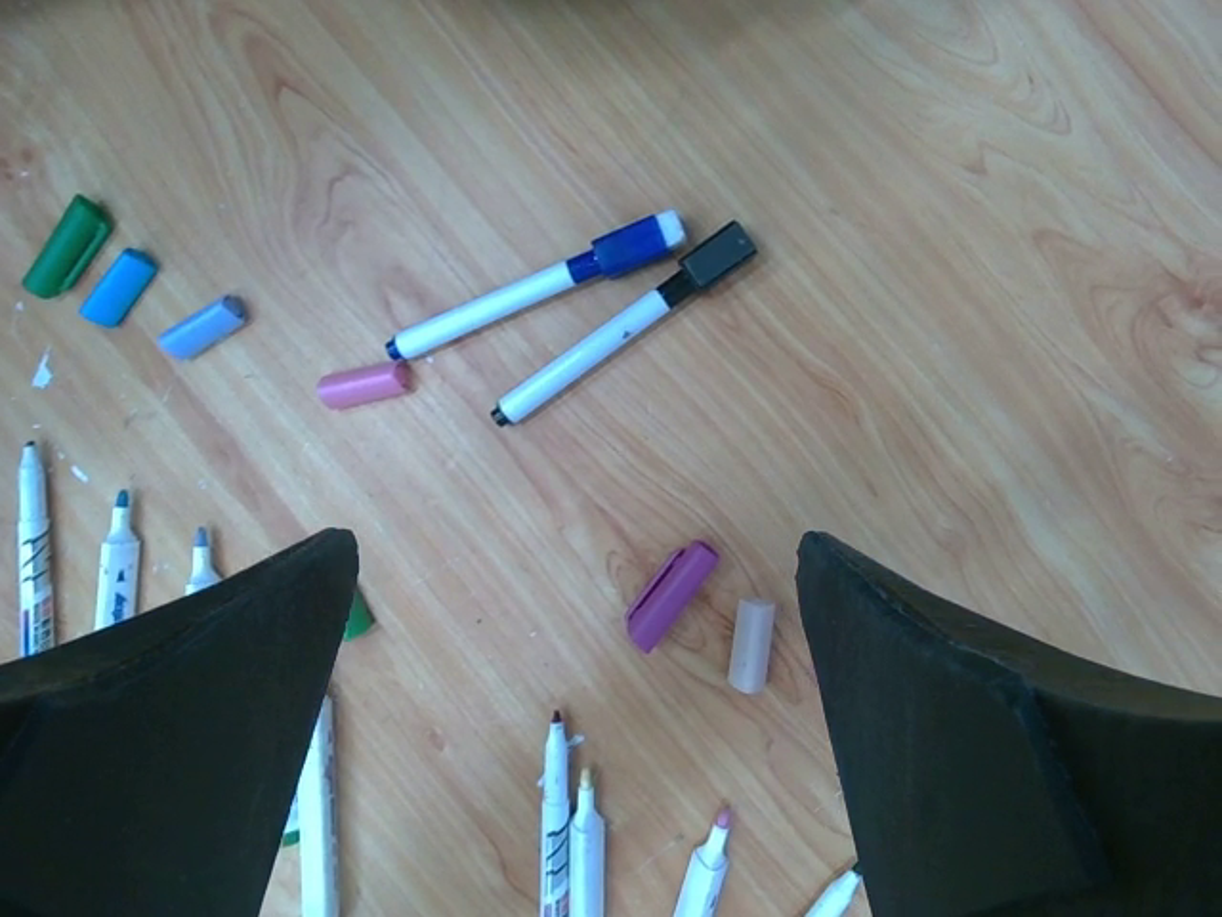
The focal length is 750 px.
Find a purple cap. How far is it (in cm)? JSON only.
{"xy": [652, 616], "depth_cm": 25.3}
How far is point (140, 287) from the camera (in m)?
0.280
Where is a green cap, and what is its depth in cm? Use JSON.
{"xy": [83, 228], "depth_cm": 27.6}
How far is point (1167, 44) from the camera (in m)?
0.226
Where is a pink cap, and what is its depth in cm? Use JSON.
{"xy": [371, 383], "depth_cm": 26.2}
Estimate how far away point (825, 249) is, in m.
0.246
